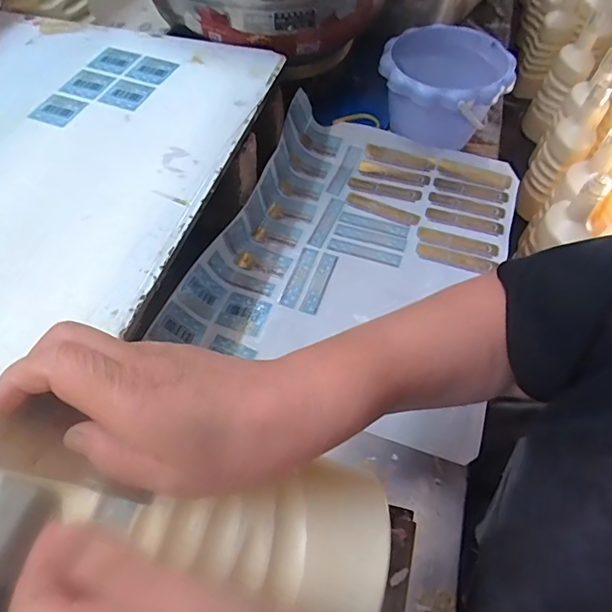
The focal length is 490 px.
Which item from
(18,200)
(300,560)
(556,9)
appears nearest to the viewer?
(300,560)

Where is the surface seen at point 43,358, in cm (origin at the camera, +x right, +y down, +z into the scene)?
(-11.7, 2.3, 21.6)

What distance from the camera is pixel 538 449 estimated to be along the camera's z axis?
11.76 inches

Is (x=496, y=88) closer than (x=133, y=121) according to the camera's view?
No

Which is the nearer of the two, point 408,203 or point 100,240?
point 100,240

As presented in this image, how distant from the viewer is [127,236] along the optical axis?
1.313 ft

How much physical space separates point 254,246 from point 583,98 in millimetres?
627

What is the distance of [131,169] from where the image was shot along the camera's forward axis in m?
0.439

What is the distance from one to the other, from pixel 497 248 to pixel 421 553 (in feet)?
1.104

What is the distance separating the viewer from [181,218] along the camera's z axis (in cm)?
41.0

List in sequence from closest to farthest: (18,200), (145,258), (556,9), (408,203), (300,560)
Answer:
(300,560), (145,258), (18,200), (408,203), (556,9)

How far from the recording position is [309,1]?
52.2cm

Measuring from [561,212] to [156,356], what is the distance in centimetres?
64.2

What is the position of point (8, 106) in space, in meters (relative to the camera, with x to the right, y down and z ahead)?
(-0.309, -0.208, 0.500)

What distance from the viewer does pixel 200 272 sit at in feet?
1.647

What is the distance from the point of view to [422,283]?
20.85 inches

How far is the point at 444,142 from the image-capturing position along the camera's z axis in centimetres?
60.9

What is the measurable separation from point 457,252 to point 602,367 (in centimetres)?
29.7

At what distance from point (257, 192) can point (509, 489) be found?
38.6cm

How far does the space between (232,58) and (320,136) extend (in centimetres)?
15.9

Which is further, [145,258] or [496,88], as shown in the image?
[496,88]

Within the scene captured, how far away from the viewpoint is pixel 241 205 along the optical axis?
0.521m

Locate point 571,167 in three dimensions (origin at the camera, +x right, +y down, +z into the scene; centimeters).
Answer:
(42.6, -22.3, 77.9)
